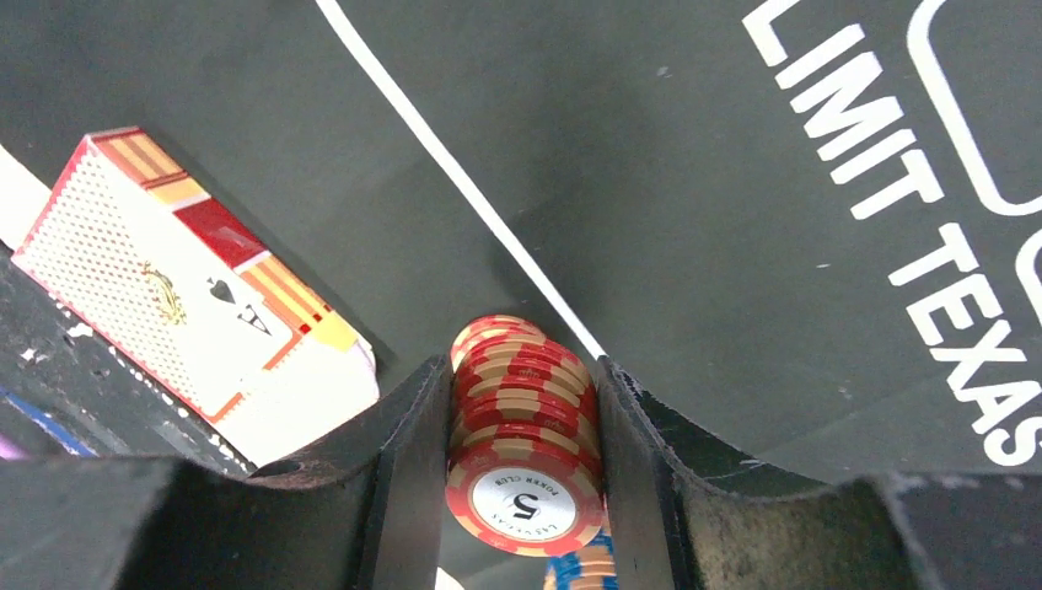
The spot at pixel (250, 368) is 2.0 centimeters above the work surface.
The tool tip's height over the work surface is 4.8 centimeters.
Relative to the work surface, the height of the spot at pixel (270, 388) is 1.8 centimeters.
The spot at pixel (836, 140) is 0.0 centimeters above the work surface.
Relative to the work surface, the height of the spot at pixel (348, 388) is 1.7 centimeters.
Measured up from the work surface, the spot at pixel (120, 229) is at 2.1 centimeters.
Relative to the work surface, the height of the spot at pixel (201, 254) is 2.0 centimeters.
